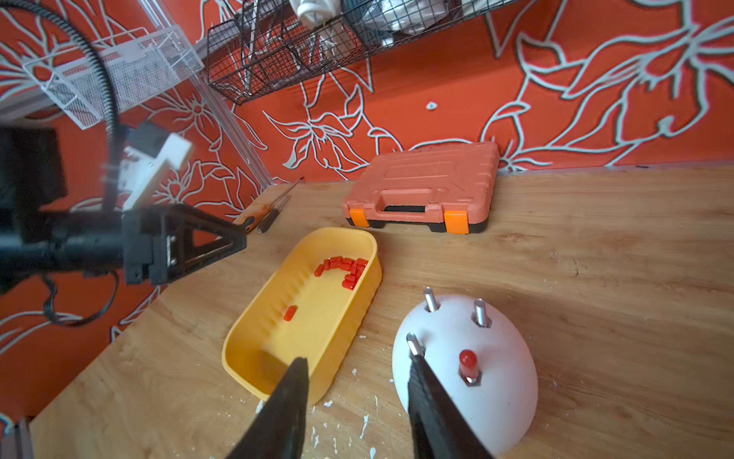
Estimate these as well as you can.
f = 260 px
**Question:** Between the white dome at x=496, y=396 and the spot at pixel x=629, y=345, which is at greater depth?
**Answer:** That's the spot at pixel x=629, y=345.

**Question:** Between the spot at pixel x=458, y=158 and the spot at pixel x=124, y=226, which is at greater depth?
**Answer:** That's the spot at pixel x=458, y=158.

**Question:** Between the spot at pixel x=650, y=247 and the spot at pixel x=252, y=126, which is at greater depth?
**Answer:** That's the spot at pixel x=252, y=126.

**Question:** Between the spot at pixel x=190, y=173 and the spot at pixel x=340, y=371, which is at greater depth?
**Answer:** That's the spot at pixel x=190, y=173.

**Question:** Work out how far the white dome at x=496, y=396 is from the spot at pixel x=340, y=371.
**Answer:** My estimate is 0.213 m.

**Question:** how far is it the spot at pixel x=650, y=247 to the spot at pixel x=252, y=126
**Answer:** I get 0.901 m.

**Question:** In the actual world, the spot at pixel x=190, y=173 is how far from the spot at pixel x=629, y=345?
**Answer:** 0.947 m

